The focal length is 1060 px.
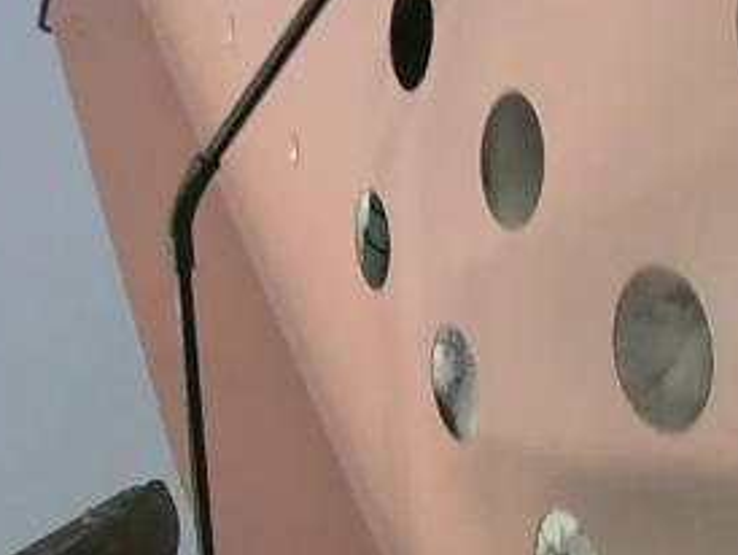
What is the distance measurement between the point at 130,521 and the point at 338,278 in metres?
0.10

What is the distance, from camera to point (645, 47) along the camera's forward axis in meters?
0.12

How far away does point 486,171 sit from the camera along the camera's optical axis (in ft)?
0.53

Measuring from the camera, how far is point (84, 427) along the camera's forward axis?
2.830 ft

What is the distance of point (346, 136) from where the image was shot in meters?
0.22

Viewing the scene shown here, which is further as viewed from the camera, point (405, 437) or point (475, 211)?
point (405, 437)

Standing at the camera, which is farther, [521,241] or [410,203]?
[410,203]

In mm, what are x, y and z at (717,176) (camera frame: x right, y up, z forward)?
(38, 11, 112)

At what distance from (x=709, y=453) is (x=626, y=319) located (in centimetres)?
2.2

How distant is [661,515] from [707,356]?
0.073ft

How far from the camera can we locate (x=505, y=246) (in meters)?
0.16

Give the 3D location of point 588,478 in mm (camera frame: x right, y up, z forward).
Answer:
(30, -27, 140)

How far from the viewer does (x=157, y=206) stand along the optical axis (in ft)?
1.02

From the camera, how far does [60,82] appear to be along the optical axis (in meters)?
0.87

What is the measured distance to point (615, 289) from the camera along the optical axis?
13.1 centimetres

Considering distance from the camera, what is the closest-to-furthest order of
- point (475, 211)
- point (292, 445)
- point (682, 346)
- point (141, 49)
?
point (682, 346) → point (475, 211) → point (292, 445) → point (141, 49)

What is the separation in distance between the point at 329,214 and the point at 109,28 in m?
0.20

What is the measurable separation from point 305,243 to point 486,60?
9.6cm

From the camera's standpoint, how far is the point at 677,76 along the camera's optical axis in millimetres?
118

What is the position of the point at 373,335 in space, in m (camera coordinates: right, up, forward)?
(0.001, -0.012, 0.212)

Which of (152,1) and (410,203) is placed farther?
(152,1)

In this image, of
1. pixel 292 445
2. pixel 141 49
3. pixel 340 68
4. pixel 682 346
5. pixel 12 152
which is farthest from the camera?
pixel 12 152
